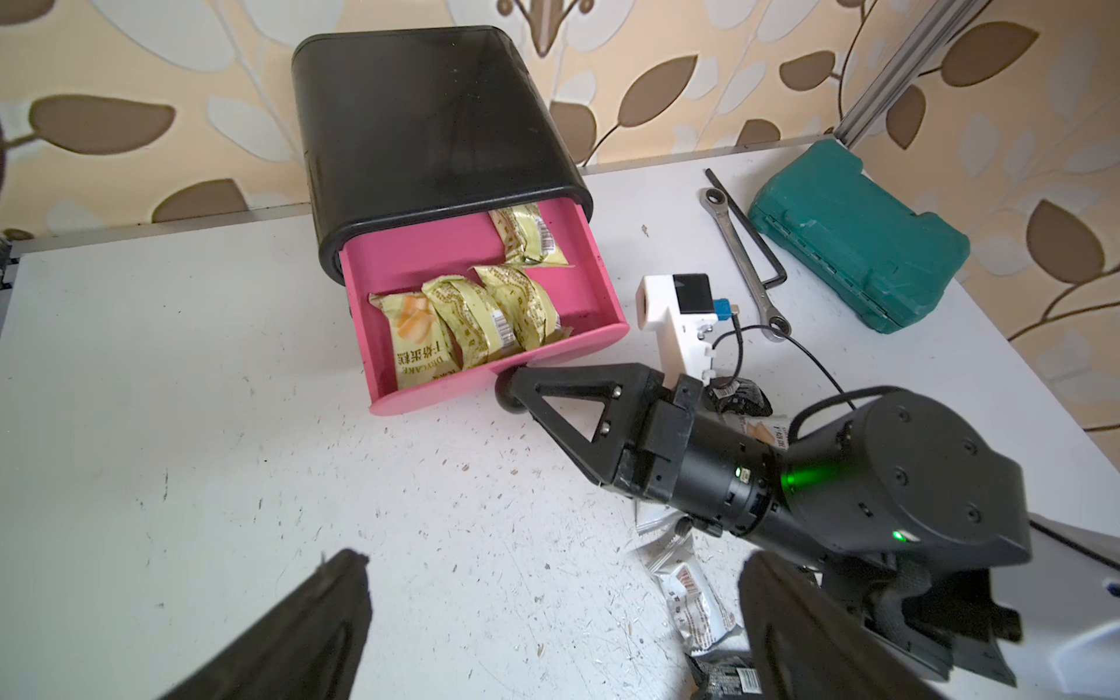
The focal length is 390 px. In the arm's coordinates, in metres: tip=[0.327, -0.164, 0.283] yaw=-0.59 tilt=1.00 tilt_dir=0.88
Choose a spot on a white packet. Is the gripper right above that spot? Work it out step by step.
White packet: pixel (702, 618)
Spot straight below the gripper: (509, 581)
Error right in the image ≈ 0.166 m
Error up in the image ≈ -0.027 m
Image right, in the arm's axes = (cos(yaw), sin(yaw)) = (cos(-0.59), sin(-0.59)) = (0.831, -0.556)
Image up, in the arm's axes = (-sin(yaw), cos(yaw)) = (0.556, 0.831)
Move = error right * image right + error up * image up = 0.166 * (0.831, -0.556) + (-0.027) * (0.556, 0.831) = (0.123, -0.115) m
Goal = tip + move = (0.327, -0.164) + (0.123, -0.115) = (0.450, -0.279) m
Distance to move = sqrt(0.123^2 + (-0.115)^2) = 0.168 m
Lined up (within 0.02 m)? 0.168 >= 0.02, so no
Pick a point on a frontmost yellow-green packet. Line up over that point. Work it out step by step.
Frontmost yellow-green packet: pixel (464, 304)
Spot straight below the gripper: (509, 581)
Error right in the image ≈ -0.046 m
Error up in the image ≈ 0.156 m
Image right, in the arm's axes = (cos(yaw), sin(yaw)) = (cos(-0.59), sin(-0.59)) = (0.831, -0.556)
Image up, in the arm's axes = (-sin(yaw), cos(yaw)) = (0.556, 0.831)
Move = error right * image right + error up * image up = -0.046 * (0.831, -0.556) + 0.156 * (0.556, 0.831) = (0.049, 0.155) m
Goal = tip + move = (0.327, -0.164) + (0.049, 0.155) = (0.376, -0.009) m
Distance to move = sqrt(0.049^2 + 0.155^2) = 0.163 m
Lined up before moving (within 0.02 m)? 0.163 >= 0.02, so no
